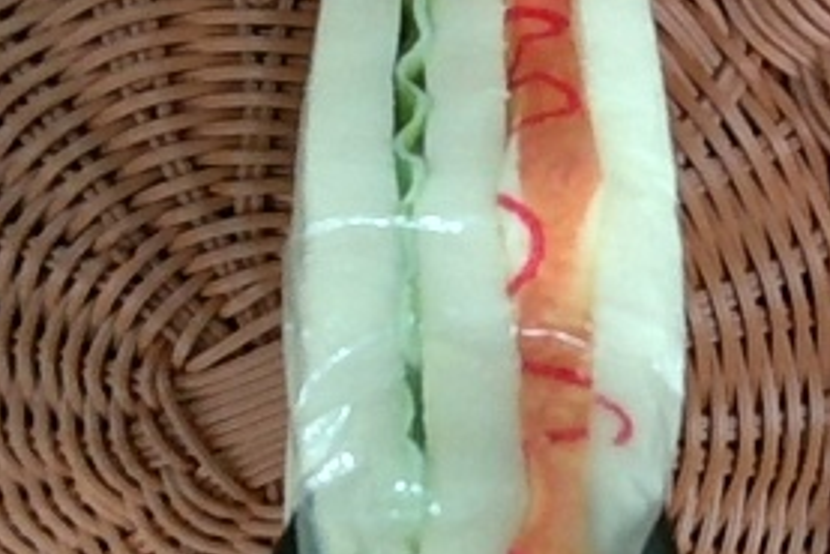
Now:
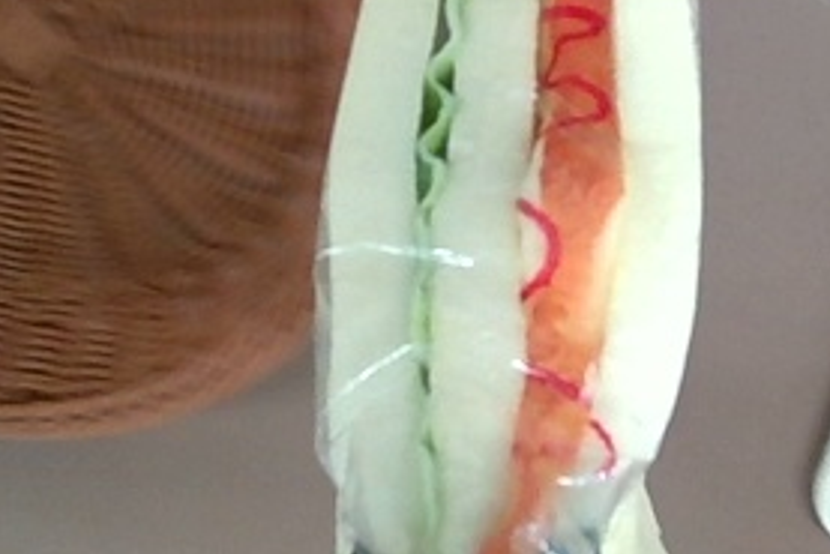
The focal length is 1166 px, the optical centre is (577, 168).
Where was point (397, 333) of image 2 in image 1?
moved
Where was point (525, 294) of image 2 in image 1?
moved
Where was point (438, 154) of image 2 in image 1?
moved
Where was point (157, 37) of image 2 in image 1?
hidden
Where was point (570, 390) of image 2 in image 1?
moved
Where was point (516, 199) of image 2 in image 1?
moved
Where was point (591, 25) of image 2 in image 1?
moved
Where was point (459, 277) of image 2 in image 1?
moved
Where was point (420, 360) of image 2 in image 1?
moved
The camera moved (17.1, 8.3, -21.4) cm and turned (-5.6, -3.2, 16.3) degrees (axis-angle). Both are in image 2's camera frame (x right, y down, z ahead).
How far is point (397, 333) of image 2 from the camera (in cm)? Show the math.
In image 1: it moved, so can't triangulate
Depth ≈ 12.6 cm
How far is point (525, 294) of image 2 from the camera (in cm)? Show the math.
In image 1: it moved, so can't triangulate
Depth ≈ 12.6 cm
